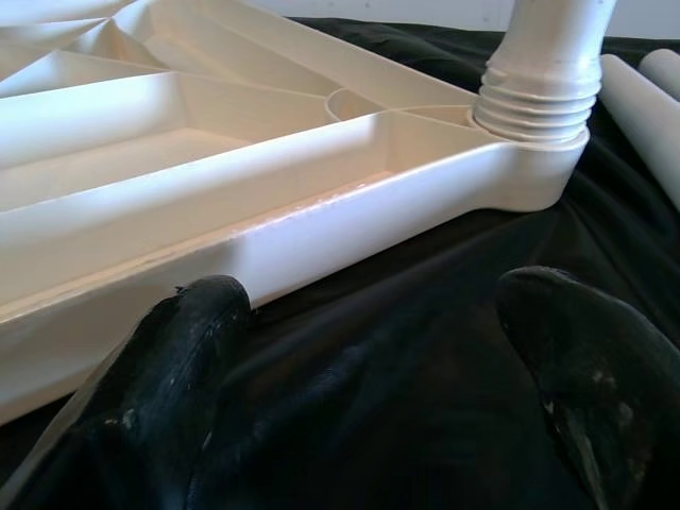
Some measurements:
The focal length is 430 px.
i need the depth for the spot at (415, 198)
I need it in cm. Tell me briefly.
I'd estimate 14.3 centimeters.
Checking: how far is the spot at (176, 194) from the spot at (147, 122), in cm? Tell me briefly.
Approximately 9.7 centimeters.
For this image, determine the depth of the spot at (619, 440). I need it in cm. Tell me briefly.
Roughly 6.2 centimeters.
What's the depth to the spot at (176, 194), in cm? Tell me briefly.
It's about 13.8 centimeters away.
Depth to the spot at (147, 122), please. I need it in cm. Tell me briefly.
21.2 centimeters, roughly.
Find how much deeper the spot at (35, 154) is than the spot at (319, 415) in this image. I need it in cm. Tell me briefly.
It's 8.8 centimeters farther away.
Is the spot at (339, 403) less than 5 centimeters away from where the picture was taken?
No
